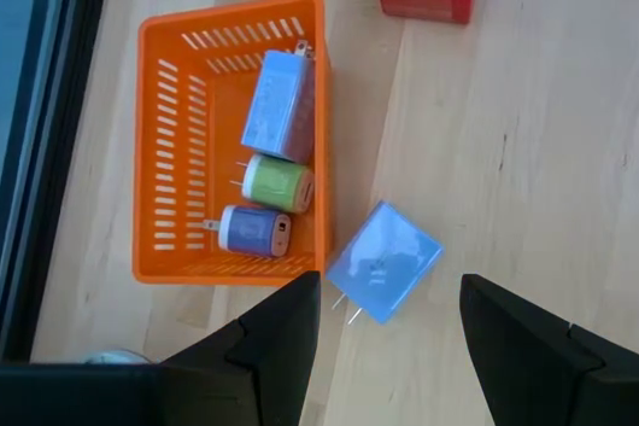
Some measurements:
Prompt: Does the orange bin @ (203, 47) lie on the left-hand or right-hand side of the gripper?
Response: left

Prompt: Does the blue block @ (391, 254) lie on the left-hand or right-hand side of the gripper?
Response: right

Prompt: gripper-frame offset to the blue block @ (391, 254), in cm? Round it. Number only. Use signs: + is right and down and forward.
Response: 1, 4, 10

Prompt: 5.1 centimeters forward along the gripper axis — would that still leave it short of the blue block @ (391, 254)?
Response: yep

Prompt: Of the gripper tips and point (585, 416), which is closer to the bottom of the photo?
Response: point (585, 416)

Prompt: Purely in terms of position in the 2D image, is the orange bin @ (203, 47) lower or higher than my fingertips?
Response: higher

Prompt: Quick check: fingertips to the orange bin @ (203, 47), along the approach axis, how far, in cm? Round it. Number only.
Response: 17

